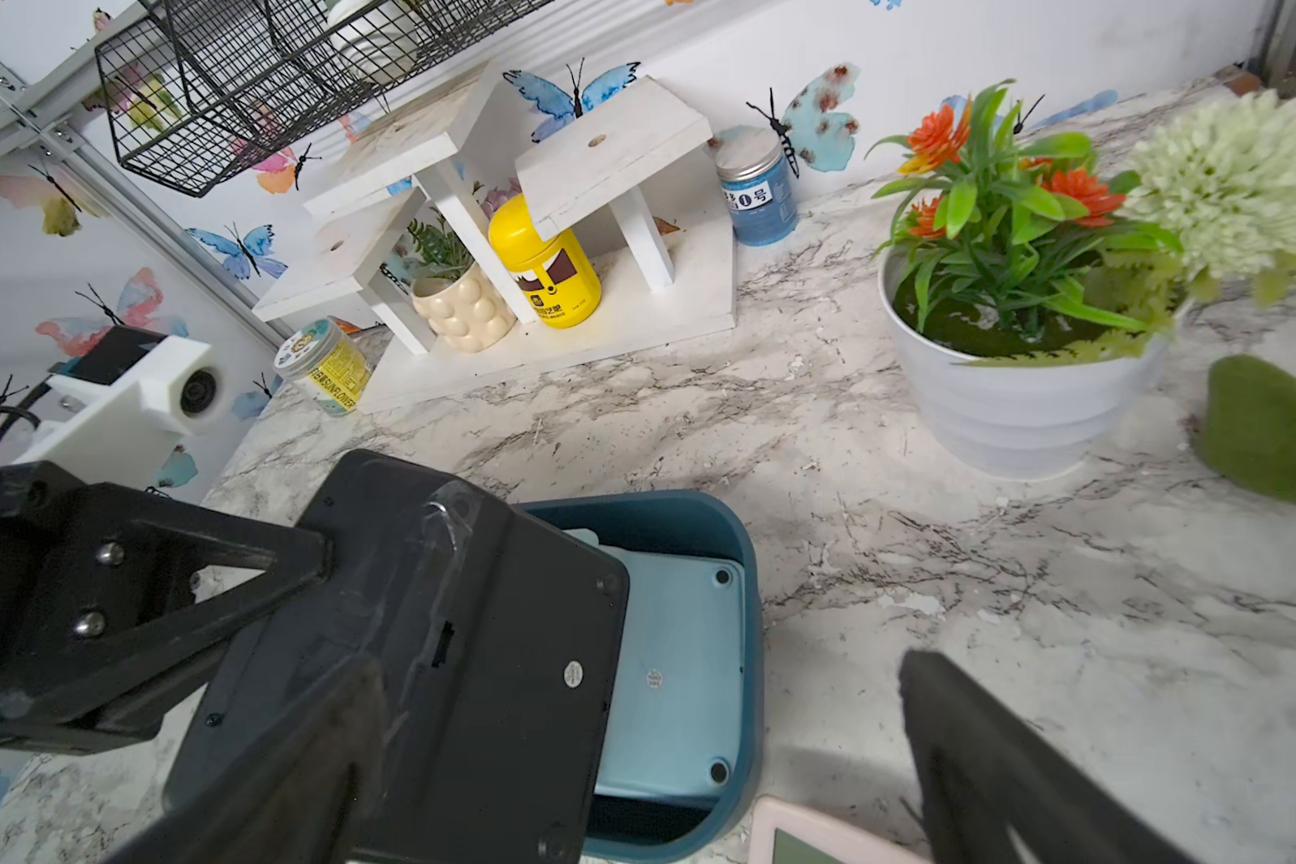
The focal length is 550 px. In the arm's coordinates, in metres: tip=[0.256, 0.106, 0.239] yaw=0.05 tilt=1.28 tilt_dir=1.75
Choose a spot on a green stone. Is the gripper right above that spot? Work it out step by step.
Green stone: at (1259, 441)
Spot straight below the gripper: (824, 850)
Gap right in the picture: about 0.238 m
Gap up in the picture: about 0.138 m
Picture right, in the arm's axes = (cos(yaw), sin(yaw)) = (cos(0.05), sin(0.05)) = (0.999, 0.050)
Picture up, in the arm's axes = (-sin(yaw), cos(yaw)) = (-0.050, 0.999)
Move = gap right * picture right + gap up * picture up = 0.238 * (0.999, 0.050) + 0.138 * (-0.050, 0.999) = (0.231, 0.150) m
New position = tip + move = (0.256, 0.106) + (0.231, 0.150) = (0.487, 0.256) m
Length of the move = sqrt(0.231^2 + 0.150^2) = 0.275 m
Lined up (within 0.02 m)? 0.275 >= 0.02, so no
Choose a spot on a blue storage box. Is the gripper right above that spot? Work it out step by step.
Blue storage box: at (675, 522)
Spot straight below the gripper: (824, 850)
Gap right in the picture: about -0.055 m
Gap up in the picture: about 0.154 m
Picture right, in the arm's axes = (cos(yaw), sin(yaw)) = (cos(0.05), sin(0.05)) = (0.999, 0.050)
Picture up, in the arm's axes = (-sin(yaw), cos(yaw)) = (-0.050, 0.999)
Move = gap right * picture right + gap up * picture up = -0.055 * (0.999, 0.050) + 0.154 * (-0.050, 0.999) = (-0.063, 0.151) m
New position = tip + move = (0.256, 0.106) + (-0.063, 0.151) = (0.193, 0.257) m
Length of the move = sqrt((-0.063)^2 + 0.151^2) = 0.164 m
Lined up (within 0.02 m)? 0.164 >= 0.02, so no
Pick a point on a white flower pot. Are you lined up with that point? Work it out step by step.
White flower pot: at (1022, 421)
Spot straight below the gripper: (824, 850)
Gap right in the picture: about 0.134 m
Gap up in the picture: about 0.144 m
Picture right, in the arm's axes = (cos(yaw), sin(yaw)) = (cos(0.05), sin(0.05)) = (0.999, 0.050)
Picture up, in the arm's axes = (-sin(yaw), cos(yaw)) = (-0.050, 0.999)
Move = gap right * picture right + gap up * picture up = 0.134 * (0.999, 0.050) + 0.144 * (-0.050, 0.999) = (0.127, 0.151) m
New position = tip + move = (0.256, 0.106) + (0.127, 0.151) = (0.383, 0.257) m
Length of the move = sqrt(0.127^2 + 0.151^2) = 0.197 m
Lined up (within 0.02 m)? 0.197 >= 0.02, so no
